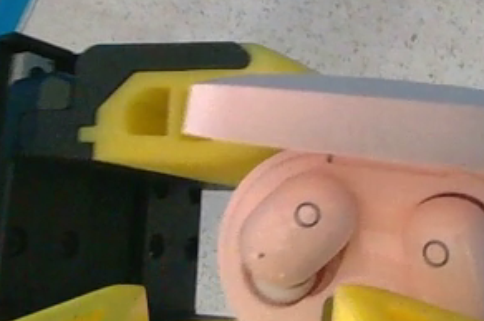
Dragging the lid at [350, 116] to the left in the image: toward the centre or away from the centre?
Answer: toward the centre
If the picture were mirrored top-to-bottom, would the pinched earbud at [302, 224] then sit nearer the bottom edge than the lid?
Answer: no
Rotate the picture 90 degrees anticlockwise: which edge, bottom or top, is the lid now closer to?
Answer: top
